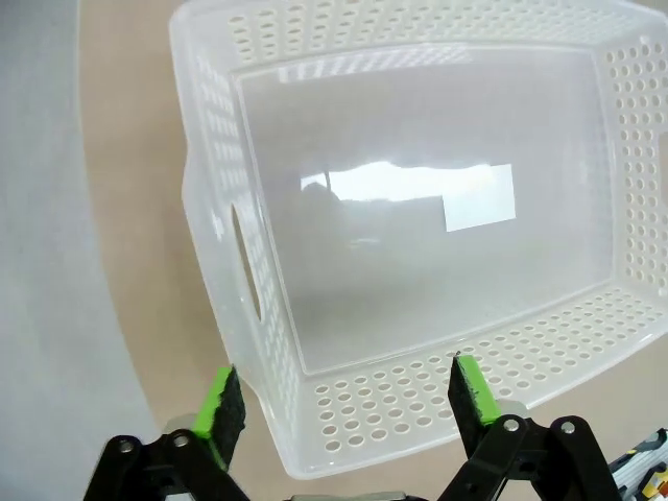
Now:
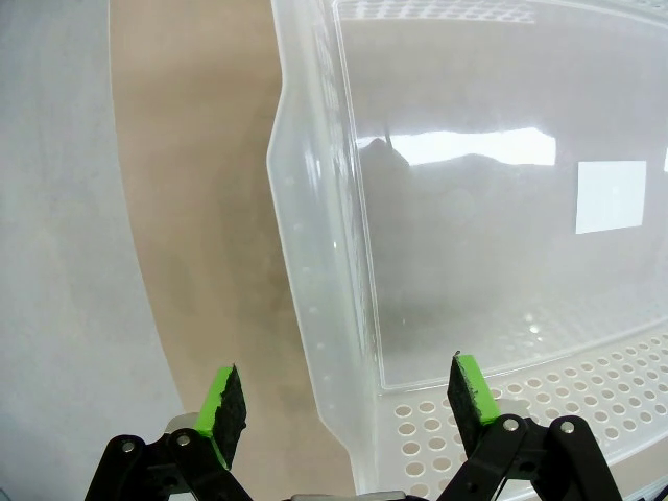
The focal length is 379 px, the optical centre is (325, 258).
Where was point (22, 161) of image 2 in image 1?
[13, 212]
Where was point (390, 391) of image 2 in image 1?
[311, 375]
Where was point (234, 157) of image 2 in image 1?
[172, 201]
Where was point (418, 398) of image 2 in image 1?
[333, 378]
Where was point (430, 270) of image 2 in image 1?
[326, 273]
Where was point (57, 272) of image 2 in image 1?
[44, 301]
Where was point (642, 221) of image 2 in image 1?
[515, 214]
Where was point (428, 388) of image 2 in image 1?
[342, 370]
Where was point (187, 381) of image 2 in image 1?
[150, 380]
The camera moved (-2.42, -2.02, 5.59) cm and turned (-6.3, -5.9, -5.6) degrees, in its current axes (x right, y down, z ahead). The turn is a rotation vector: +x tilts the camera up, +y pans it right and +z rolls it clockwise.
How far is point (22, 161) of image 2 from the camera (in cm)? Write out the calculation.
Same point in image 1: (13, 212)
Lens distortion: too large to triangulate
Depth ≈ 14.5 cm
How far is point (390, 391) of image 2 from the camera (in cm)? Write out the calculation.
Same point in image 1: (311, 375)
Lens distortion: too large to triangulate
Depth ≈ 19.1 cm
